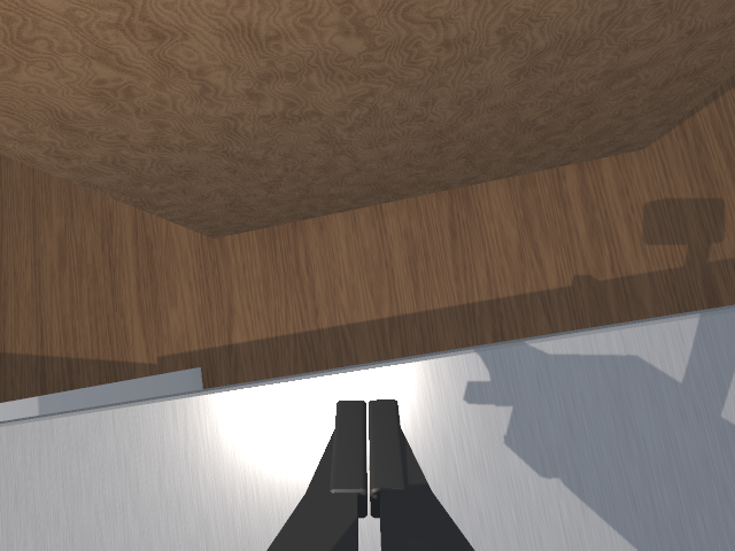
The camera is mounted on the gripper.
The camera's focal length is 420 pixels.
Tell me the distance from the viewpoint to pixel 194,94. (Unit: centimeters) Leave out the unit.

53

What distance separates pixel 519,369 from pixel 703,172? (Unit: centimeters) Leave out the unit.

107

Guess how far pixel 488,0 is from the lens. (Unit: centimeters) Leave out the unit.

46

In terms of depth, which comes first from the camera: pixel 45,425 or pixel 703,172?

pixel 45,425

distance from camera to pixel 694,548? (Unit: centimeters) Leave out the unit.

22

